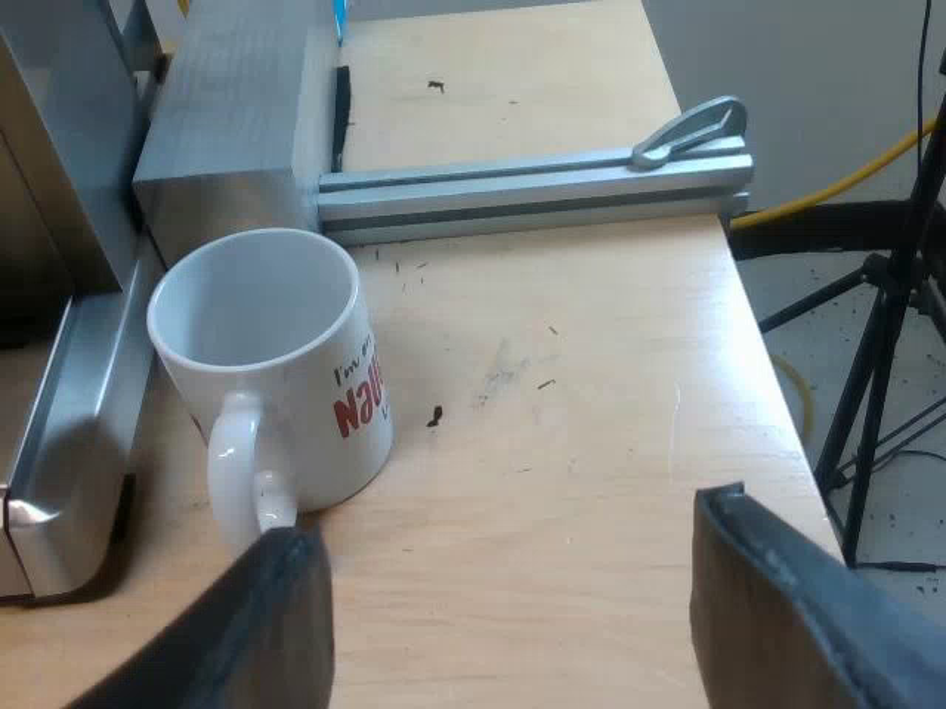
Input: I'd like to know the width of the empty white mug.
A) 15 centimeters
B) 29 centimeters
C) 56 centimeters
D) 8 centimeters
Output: D
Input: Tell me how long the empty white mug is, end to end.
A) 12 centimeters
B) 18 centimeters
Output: A
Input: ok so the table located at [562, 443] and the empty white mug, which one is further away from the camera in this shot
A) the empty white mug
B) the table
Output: B
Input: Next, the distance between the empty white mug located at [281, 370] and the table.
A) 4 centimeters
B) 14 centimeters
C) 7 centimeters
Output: B
